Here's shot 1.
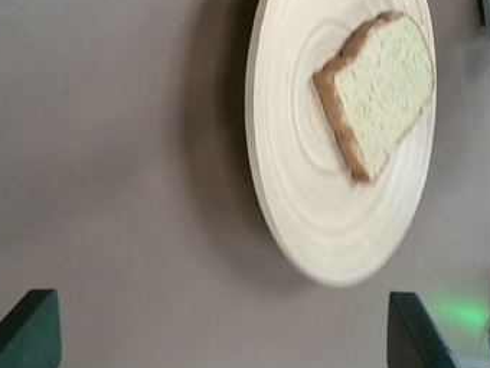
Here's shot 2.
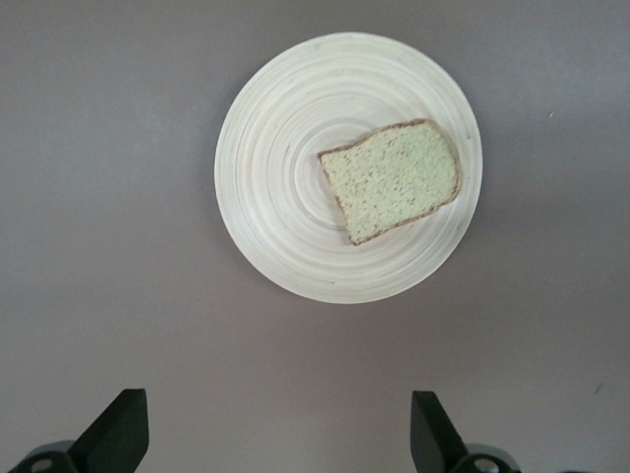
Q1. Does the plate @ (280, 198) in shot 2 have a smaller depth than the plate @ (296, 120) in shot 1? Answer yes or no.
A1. No

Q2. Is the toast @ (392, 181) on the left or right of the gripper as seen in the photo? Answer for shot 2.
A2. Right

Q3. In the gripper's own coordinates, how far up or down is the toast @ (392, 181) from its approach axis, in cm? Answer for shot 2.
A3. Up: 10.8 cm

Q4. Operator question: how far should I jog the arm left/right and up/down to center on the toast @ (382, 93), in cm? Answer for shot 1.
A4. Right: 12.0 cm and up: 5.1 cm

